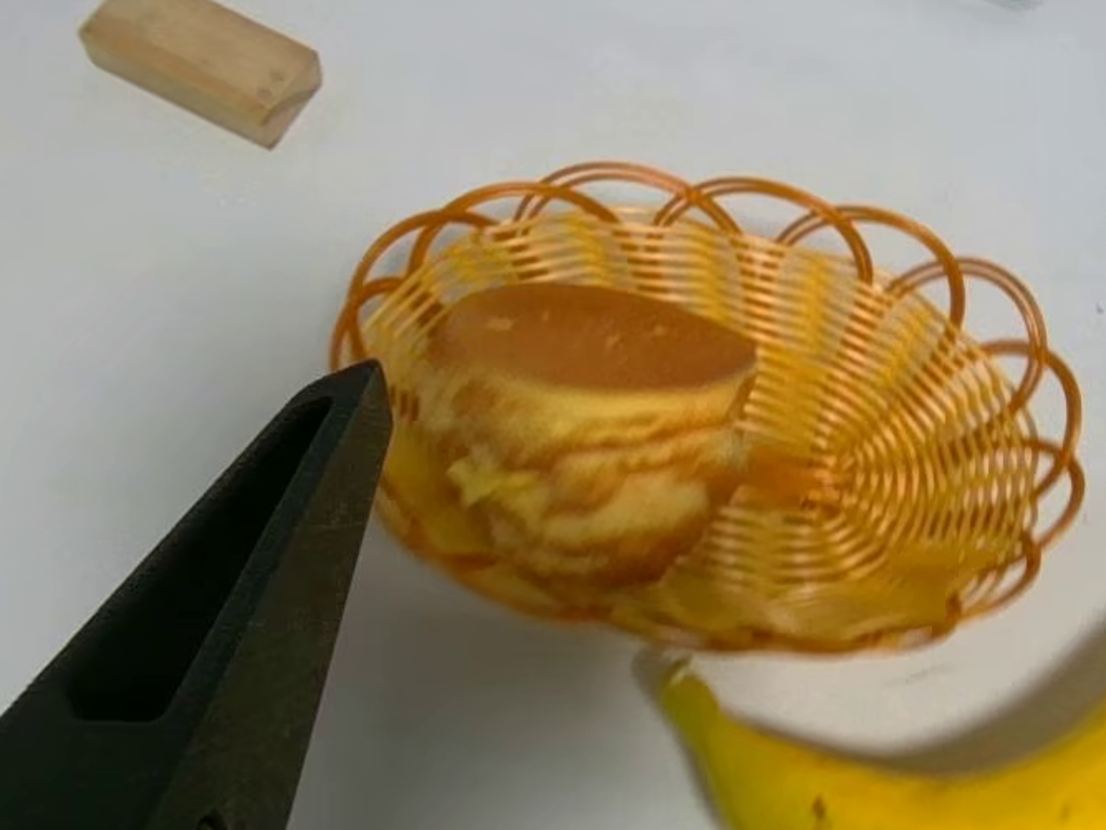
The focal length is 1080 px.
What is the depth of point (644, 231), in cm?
28.8
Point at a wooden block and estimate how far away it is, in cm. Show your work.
Location: (169, 38)
Edge pixels: (101, 6), (301, 105)
Apparent size = sqrt((301 - 101)^2 + (105 - 6)^2) = 223 px
Real size ≈ 6.6 cm
Depth = focal length * real size / apparent size = 1080 * 6.6 / 223 = 32.0 cm
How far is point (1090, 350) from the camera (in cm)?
34.5
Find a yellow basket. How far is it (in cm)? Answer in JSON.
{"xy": [883, 535], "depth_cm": 28.0}
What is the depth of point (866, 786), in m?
0.254
